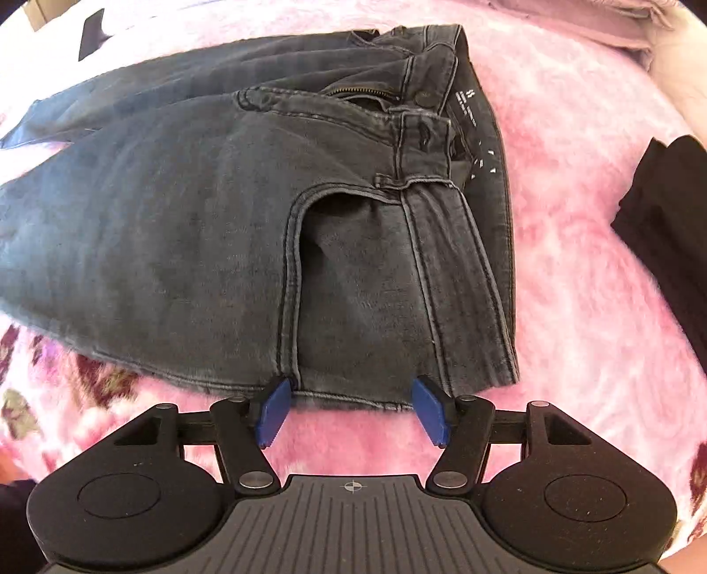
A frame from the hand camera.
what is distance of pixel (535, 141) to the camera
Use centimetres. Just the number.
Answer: 23.8
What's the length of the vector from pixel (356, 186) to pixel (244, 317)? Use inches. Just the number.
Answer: 3.9
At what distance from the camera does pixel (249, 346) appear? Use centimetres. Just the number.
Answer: 17.0
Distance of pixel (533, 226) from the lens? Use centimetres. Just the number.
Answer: 20.3
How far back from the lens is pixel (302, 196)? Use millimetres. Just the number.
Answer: 180
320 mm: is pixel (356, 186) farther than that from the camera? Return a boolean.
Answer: false
